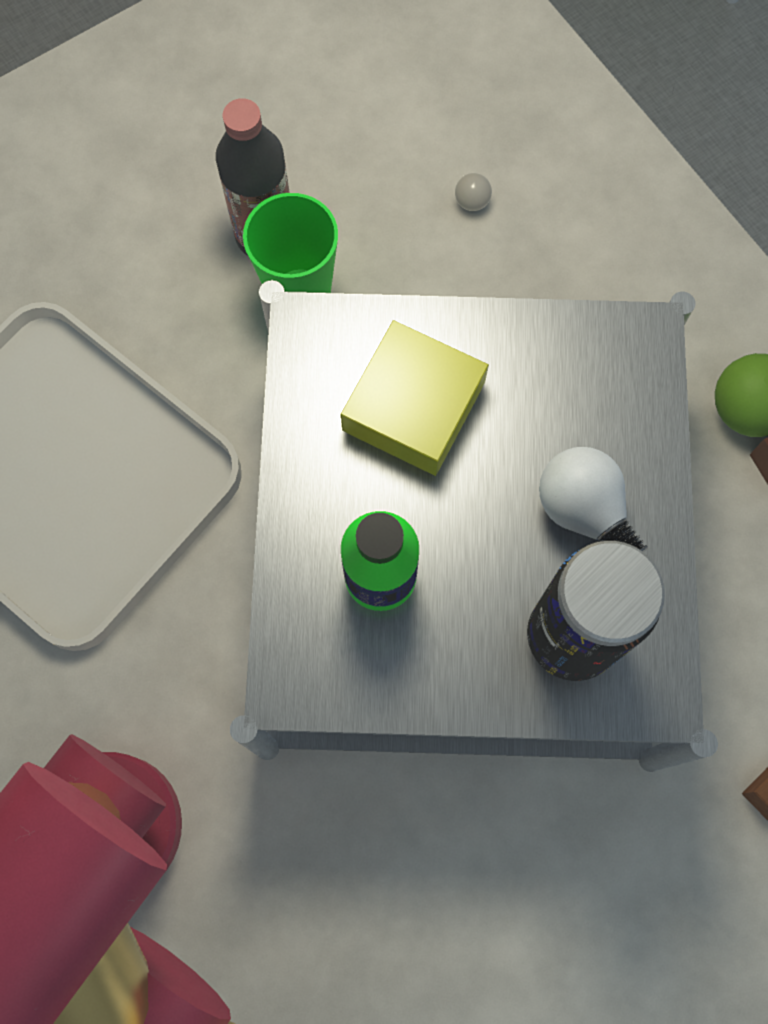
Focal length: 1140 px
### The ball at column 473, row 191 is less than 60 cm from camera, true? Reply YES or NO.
NO.

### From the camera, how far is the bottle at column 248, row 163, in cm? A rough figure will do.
Approx. 93 cm.

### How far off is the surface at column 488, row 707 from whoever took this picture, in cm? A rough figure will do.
Approx. 79 cm.

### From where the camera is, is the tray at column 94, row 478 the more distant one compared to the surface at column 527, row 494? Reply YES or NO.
YES.

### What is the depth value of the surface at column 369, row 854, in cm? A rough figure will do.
Approx. 92 cm.

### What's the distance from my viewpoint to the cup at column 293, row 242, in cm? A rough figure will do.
Approx. 102 cm.

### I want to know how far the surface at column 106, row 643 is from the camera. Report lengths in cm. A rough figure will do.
Approx. 97 cm.

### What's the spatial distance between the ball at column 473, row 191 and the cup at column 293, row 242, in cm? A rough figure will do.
Approx. 18 cm.

